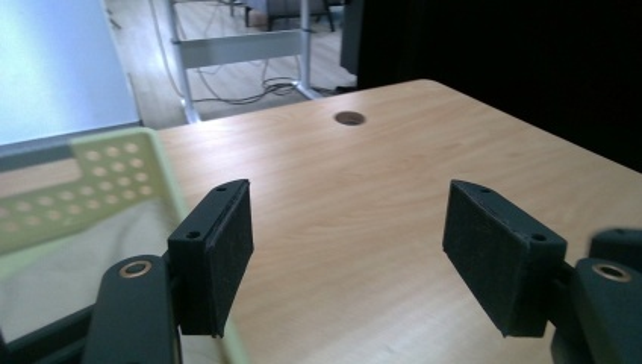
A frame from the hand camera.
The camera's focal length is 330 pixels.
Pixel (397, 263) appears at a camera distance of 0.286 metres.
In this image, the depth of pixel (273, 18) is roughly 3.227 metres.
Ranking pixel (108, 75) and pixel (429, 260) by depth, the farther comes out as pixel (108, 75).
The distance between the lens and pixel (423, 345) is 0.228 metres.
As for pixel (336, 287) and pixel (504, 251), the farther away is pixel (336, 287).
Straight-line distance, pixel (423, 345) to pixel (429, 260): 0.080 metres.
